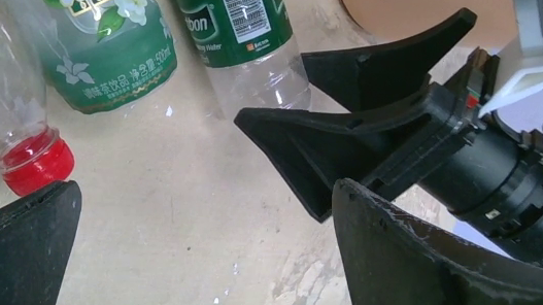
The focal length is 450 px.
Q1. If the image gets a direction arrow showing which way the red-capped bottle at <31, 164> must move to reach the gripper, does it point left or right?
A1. Right

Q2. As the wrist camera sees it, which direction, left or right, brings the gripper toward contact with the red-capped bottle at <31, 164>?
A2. Left

